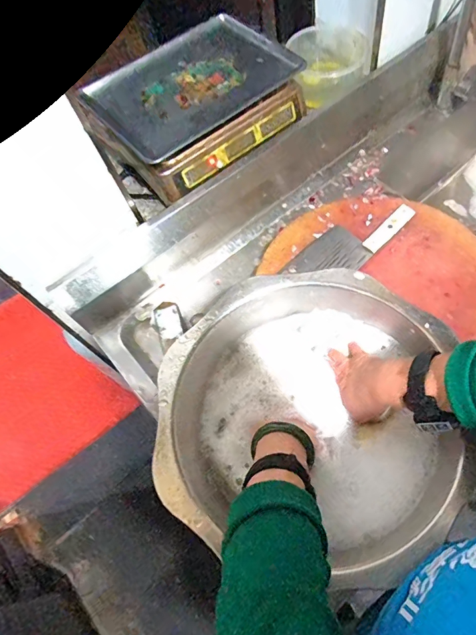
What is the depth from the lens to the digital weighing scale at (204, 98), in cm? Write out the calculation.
Edges: (117, 153), (281, 45)
True size across the view ~ 37.5 cm
Size in the image = sqrt((281 - 117)**2 + (153 - 45)**2) = 196 px
Focal length ~ 400 px
Depth = focal length * true size / size in the image = 400 * 37.5 / 196 = 76.5 cm
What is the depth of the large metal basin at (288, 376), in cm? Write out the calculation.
Edges: (339, 268), (339, 590)
True size across the view ~ 41.1 cm
Size in the image = 590 - 268 = 322 px
Depth = focal length * true size / size in the image = 400 * 41.1 / 322 = 51.1 cm
